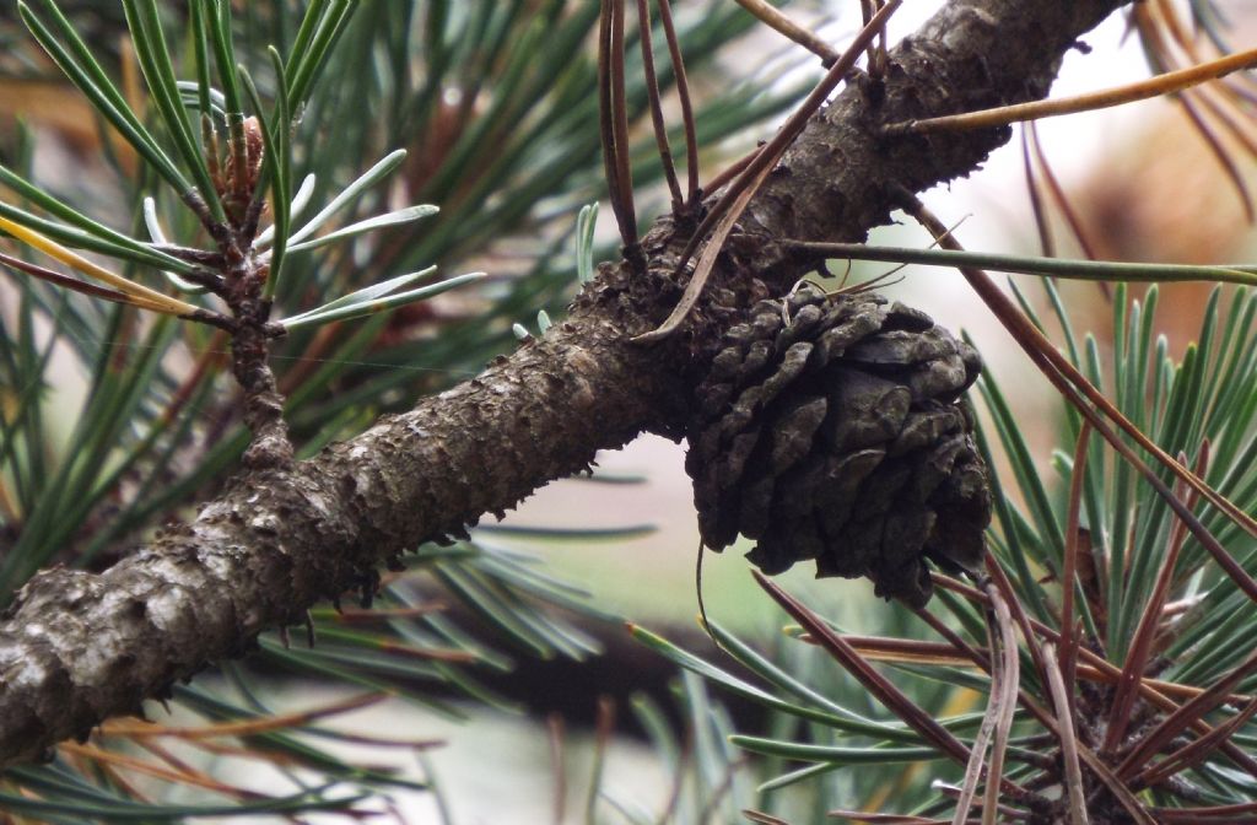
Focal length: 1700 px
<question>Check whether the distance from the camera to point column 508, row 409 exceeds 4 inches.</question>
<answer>Yes.</answer>
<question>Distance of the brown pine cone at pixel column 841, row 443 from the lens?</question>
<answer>Roughly 21.3 centimeters.</answer>
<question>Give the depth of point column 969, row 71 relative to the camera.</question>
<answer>It's about 23.0 centimeters away.</answer>
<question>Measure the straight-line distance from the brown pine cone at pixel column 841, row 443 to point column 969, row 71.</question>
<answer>approx 5.6 centimeters</answer>
